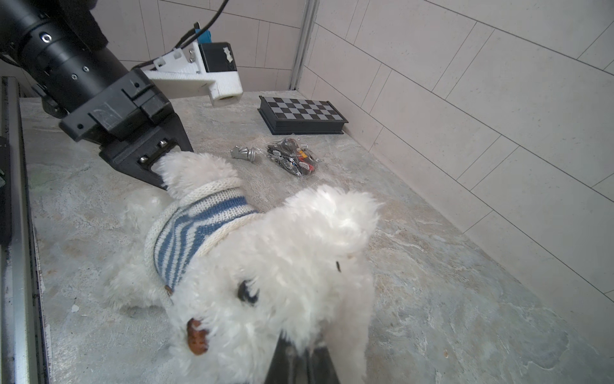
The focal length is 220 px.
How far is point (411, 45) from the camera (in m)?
0.53
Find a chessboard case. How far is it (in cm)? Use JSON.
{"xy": [297, 116], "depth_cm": 59.4}
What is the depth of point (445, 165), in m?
0.54
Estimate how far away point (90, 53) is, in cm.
16.4
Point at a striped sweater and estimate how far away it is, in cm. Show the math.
Location: (199, 218)
Edges: (155, 267), (239, 188)
Size in the image = √((239 − 155)² + (267 − 188)²) = 115 px
Physical size ≈ 8.4 cm
Distance = focal length × physical size ÷ size in the image = 220 × 8.4 ÷ 115 = 16.1 cm
